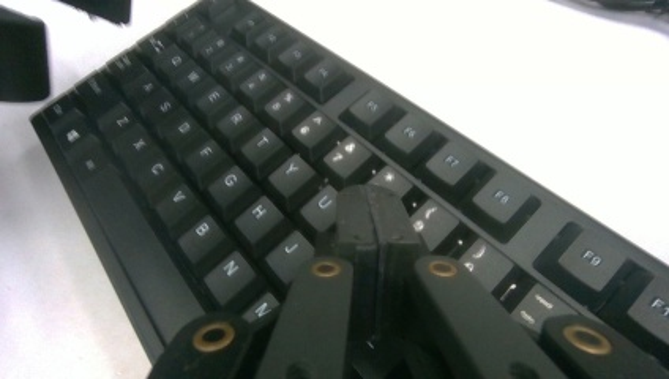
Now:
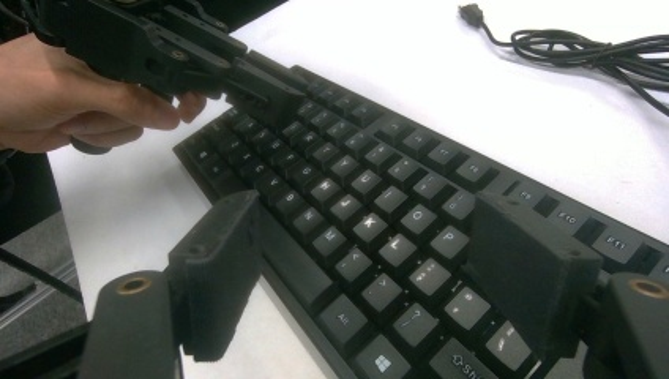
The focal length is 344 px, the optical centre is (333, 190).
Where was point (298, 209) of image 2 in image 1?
[216, 252]
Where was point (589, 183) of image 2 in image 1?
[662, 213]
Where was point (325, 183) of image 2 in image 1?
[260, 207]
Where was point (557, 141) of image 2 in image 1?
[610, 135]
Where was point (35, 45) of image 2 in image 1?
out of view
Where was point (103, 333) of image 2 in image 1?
on the gripper
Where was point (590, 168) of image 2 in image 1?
[663, 185]
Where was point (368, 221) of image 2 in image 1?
hidden
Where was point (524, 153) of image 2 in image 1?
[562, 154]
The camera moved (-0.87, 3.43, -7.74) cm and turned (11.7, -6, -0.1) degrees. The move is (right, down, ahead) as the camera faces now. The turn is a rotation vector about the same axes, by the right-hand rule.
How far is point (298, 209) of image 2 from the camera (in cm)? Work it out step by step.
Match in image 1: (216, 252)
Lens distortion: small
With the camera's turn undone = (216, 252) rotated by (-11.7, 6, 0.1) degrees = (249, 325)
Disparity in y = 325 - 209 = 116 px
Pixels from centre = 325 - 190 = 135 px
Depth = (focal length × move down - pixels from centre × move ahead) / disparity = (344 × 3.43 - 135 × (-7.74)) / 116 = (1179.92 - (-1044.9)) / 116 = 2224.82 / 116 = 19.2 cm
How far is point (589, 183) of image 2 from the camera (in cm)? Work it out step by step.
Match in image 1: (662, 213)
Lens distortion: small
With the camera's turn undone = (662, 213) rotated by (-11.7, 6, 0.1) degrees = (754, 294)
Disparity in x = 754 - 589 = 165 px
Pixels from centre = 754 - 333 = 421 px
Depth = (focal length × move right - pixels from centre × move ahead) / disparity = (344 × (-0.87) - 421 × (-7.74)) / 165 = (-299.28 - (-3258.54)) / 165 = 2959.26 / 165 = 17.9 cm
